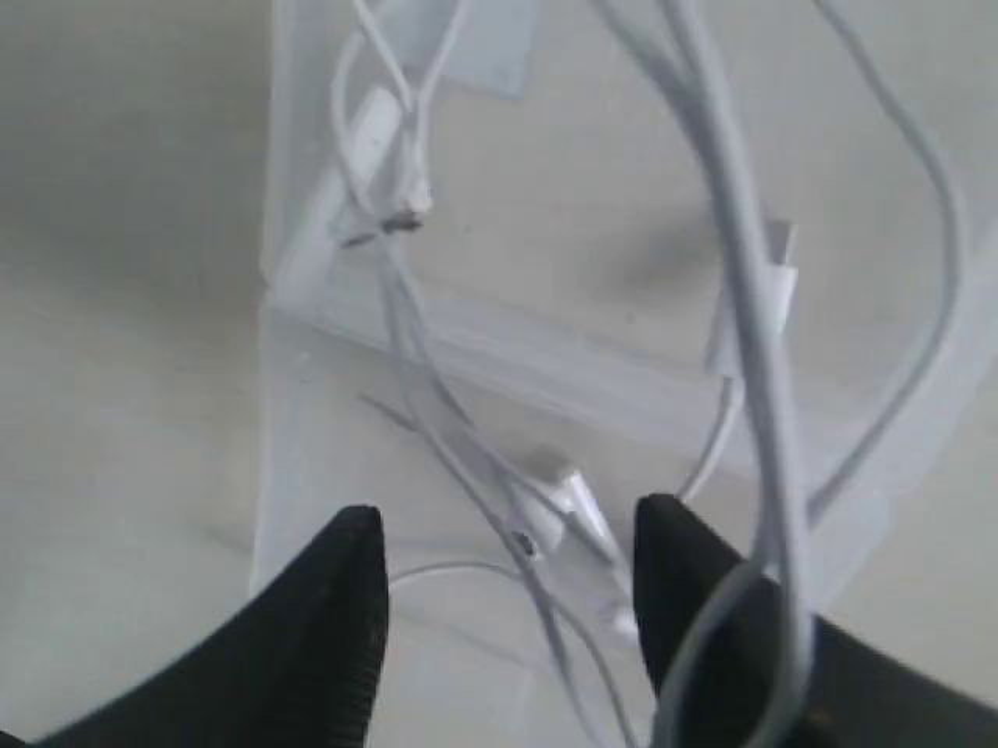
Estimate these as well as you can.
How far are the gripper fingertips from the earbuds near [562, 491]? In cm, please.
Around 4.6 centimeters, I'd say.
